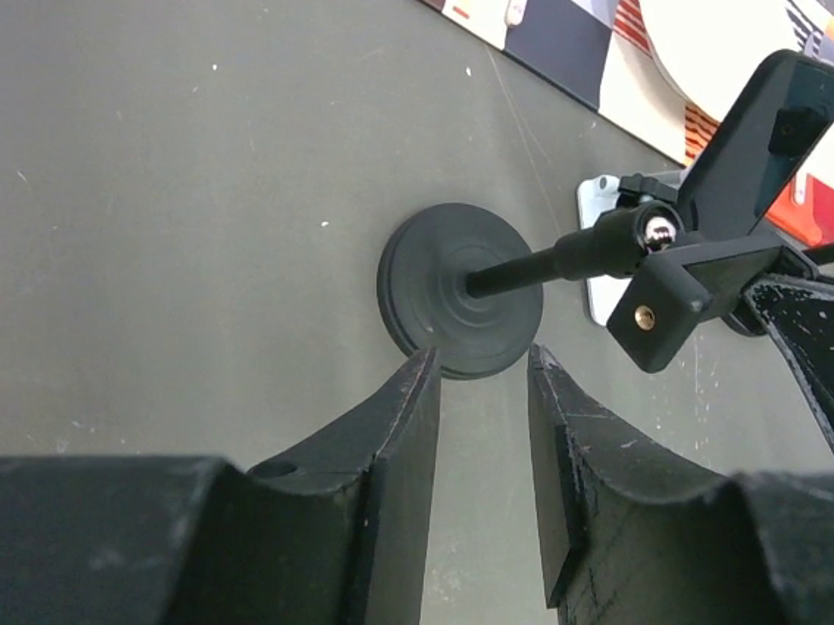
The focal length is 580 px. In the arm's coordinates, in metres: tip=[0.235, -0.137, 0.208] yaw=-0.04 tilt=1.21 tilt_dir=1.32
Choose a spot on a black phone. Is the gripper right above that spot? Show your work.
Black phone: at (792, 99)
Spot straight below the gripper: (312, 409)
Error right in the image ≈ 0.203 m
Error up in the image ≈ 0.159 m
Image right, in the arm's axes = (cos(yaw), sin(yaw)) = (cos(-0.04), sin(-0.04)) = (0.999, -0.040)
Image up, in the arm's axes = (-sin(yaw), cos(yaw)) = (0.040, 0.999)
Move = error right × image right + error up × image up = 0.203 × (0.999, -0.040) + 0.159 × (0.040, 0.999) = (0.209, 0.151) m
Target = tip + move = (0.235, -0.137) + (0.209, 0.151) = (0.444, 0.014) m
Length of the move = √(0.209² + 0.151²) = 0.258 m
Lined up (within 0.02 m)? 0.258 ≥ 0.02, so no
